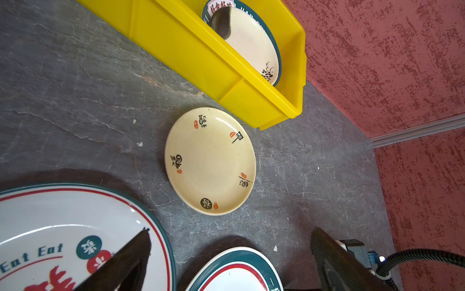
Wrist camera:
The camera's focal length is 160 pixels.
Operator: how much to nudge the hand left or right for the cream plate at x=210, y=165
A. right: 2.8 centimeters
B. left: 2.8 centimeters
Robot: B
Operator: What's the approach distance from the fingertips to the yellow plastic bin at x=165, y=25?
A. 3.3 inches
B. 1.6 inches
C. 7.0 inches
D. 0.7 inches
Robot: C
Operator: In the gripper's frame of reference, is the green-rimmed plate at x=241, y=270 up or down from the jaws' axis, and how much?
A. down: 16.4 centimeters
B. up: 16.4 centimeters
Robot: A
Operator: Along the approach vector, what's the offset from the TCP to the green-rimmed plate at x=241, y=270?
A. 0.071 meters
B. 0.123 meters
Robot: A
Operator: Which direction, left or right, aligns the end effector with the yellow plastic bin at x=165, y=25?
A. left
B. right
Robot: A
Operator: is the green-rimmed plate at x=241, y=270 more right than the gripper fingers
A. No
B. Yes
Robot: B
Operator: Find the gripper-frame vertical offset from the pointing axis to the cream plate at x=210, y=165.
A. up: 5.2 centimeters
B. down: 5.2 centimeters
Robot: B
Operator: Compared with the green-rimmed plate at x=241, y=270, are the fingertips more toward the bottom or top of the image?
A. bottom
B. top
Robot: B
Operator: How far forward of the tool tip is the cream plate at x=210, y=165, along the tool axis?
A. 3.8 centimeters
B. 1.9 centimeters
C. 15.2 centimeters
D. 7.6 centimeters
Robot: C
